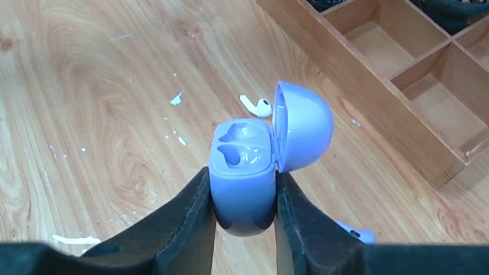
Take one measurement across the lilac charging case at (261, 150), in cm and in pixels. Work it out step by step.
True size ≈ 4.8 cm
Endpoints: (215, 213), (308, 90)
Apparent size = √((308 − 215)² + (213 − 90)²) = 154 px
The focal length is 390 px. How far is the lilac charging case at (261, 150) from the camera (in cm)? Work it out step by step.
Depth = focal length × true size ÷ apparent size = 390 × 4.8 ÷ 154 = 12.2 cm
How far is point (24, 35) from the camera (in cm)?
36.7
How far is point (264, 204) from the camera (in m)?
0.118
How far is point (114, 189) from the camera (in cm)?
29.6
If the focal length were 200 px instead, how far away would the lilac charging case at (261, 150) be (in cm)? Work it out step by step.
Depth = focal length × true size ÷ apparent size = 200 × 4.8 ÷ 154 = 6.2 cm
